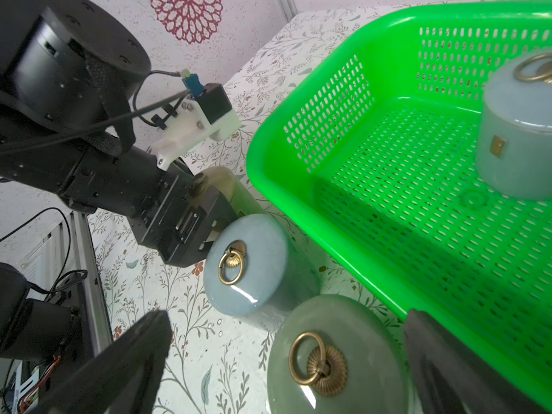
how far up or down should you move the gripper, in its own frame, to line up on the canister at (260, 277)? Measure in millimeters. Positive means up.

-58

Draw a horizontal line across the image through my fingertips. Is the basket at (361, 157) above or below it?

above

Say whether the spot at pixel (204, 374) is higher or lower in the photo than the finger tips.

lower

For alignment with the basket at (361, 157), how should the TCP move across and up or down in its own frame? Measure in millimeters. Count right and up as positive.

94, -31

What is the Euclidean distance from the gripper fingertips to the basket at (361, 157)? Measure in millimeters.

262

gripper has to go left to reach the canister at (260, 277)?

yes

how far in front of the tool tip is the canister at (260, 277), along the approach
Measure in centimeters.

8

